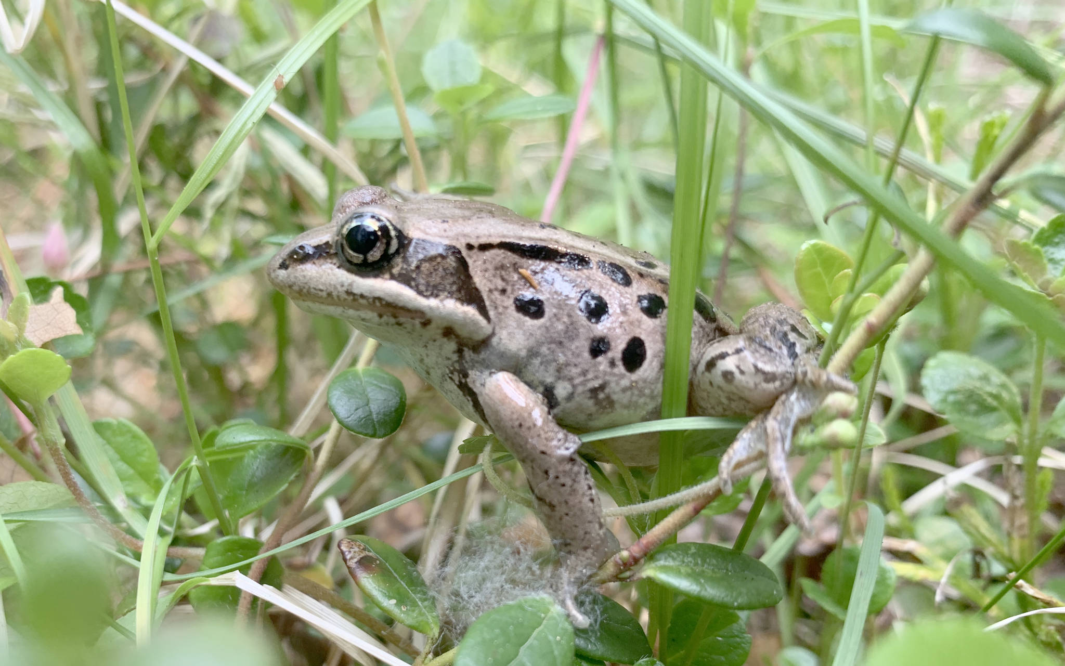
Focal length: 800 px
Q: The spot at pixel [735, 369] is how far from the broad green leaf seen at [983, 37]? A rough figure will do.
A: Approximately 2 inches.
Q: Estimate the camera's range to the broad green leaf seen at [983, 37]. A rough figure will do.
A: Approximately 3 inches.
Q: The spot at pixel [554, 470] is how far from the camera? A rough figure will do.
A: Approximately 5 inches.
Q: Depth reading at the spot at pixel [735, 369]? A rough figure will do.
A: Approximately 5 inches.
Q: How far does the spot at pixel [559, 505] lie from the point of view of this shot? A rough figure will do.
A: Approximately 5 inches.
